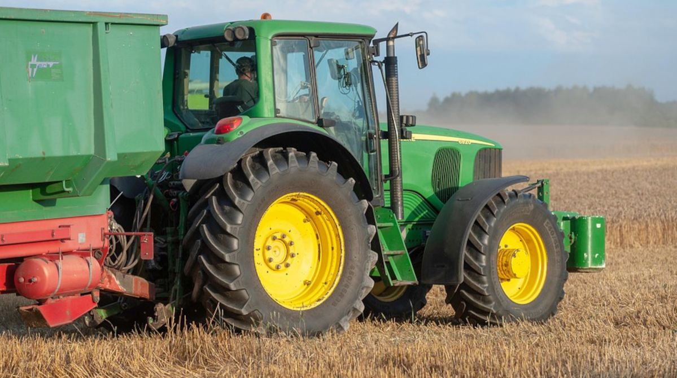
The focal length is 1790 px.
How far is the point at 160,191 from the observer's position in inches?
491

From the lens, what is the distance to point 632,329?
13.5 meters

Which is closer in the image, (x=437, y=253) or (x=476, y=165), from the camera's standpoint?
(x=437, y=253)

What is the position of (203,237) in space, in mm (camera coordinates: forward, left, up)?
(11086, 838, -303)

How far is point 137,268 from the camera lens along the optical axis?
472 inches

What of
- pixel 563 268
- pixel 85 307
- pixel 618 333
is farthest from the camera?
pixel 563 268

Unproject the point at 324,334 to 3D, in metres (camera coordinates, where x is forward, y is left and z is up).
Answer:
(12.17, 0.09, -0.99)

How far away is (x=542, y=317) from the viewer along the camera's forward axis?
15.2 meters

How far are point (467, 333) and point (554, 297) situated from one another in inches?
80.9

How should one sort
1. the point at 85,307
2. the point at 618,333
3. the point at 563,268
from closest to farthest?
the point at 85,307
the point at 618,333
the point at 563,268

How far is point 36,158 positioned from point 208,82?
4043 millimetres

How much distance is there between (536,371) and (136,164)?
2.77 m

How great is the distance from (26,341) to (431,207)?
4.96 m

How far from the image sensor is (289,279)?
12383mm

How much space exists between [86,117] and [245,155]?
170 cm

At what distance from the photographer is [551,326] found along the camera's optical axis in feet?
46.1

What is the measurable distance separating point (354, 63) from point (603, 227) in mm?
4201

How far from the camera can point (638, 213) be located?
108 feet

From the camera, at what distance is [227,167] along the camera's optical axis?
10.9m

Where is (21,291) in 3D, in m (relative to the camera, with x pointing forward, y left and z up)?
(10.20, 1.81, -0.59)

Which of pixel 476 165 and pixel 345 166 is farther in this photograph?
pixel 476 165

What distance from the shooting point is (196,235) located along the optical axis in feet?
37.0

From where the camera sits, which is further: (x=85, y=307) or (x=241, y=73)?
(x=241, y=73)
